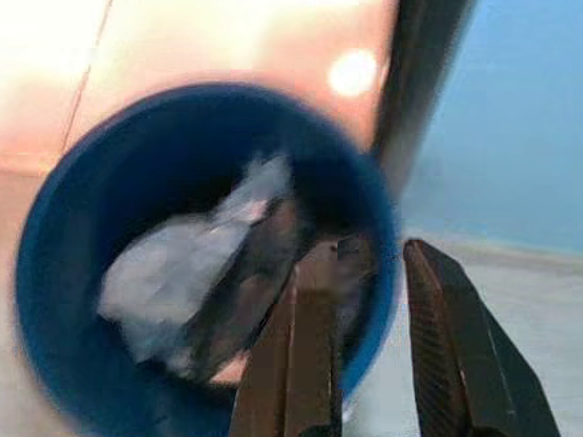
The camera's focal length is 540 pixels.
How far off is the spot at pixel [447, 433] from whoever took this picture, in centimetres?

7.4 centimetres

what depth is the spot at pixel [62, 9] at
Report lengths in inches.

31.0 inches

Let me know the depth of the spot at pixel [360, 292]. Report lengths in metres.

0.408 metres

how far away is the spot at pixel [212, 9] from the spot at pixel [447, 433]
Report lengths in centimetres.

78.3 centimetres

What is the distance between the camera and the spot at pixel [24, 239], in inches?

15.4 inches

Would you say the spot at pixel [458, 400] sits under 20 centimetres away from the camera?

Yep

